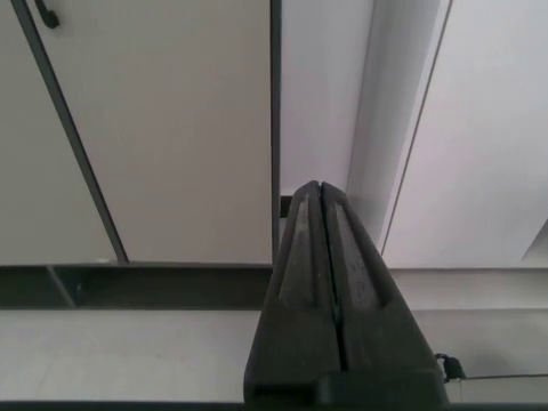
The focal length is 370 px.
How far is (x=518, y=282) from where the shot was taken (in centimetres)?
63.4

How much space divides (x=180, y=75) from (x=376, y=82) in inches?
11.37

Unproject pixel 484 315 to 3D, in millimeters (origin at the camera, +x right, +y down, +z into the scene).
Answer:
(365, 191, 627)

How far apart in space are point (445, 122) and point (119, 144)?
1.188ft

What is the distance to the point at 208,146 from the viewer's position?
428 mm

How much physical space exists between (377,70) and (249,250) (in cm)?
31.4

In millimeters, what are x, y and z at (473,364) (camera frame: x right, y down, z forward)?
(315, 252, 570)

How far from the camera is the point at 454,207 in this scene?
18.66 inches

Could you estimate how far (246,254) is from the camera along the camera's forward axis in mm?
541

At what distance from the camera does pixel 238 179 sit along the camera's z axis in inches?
17.97

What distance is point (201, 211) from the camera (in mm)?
491

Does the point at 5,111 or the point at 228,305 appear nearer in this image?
the point at 5,111

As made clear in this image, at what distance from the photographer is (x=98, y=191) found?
0.469 m

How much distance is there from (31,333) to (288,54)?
60.9cm

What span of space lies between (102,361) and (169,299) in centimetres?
13.2

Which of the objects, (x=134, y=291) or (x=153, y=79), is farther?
(x=134, y=291)

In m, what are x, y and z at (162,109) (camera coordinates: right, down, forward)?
(-0.117, -0.102, 0.401)

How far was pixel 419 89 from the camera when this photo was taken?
0.376 m

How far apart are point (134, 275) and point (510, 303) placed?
2.129ft

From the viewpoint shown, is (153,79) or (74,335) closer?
(153,79)

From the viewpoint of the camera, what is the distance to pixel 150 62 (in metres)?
0.371
